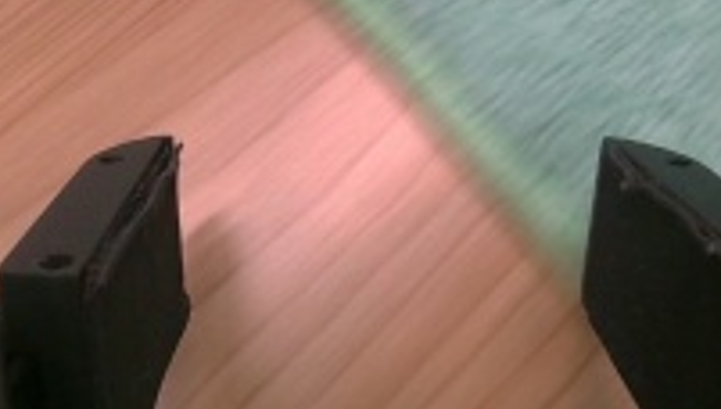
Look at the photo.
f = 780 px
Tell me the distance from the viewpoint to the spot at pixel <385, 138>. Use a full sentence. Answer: The distance between the lens and the spot at pixel <385, 138> is 12.3 centimetres.
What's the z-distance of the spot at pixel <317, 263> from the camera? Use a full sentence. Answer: The camera depth at the spot at pixel <317, 263> is 11.8 centimetres.
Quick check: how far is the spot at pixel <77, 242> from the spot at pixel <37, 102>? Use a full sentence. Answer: In the real scene, the spot at pixel <77, 242> and the spot at pixel <37, 102> are separated by 5.9 centimetres, point to point.
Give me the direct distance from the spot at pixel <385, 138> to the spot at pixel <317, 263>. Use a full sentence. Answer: distance from the spot at pixel <385, 138> to the spot at pixel <317, 263> is roughly 2.3 centimetres
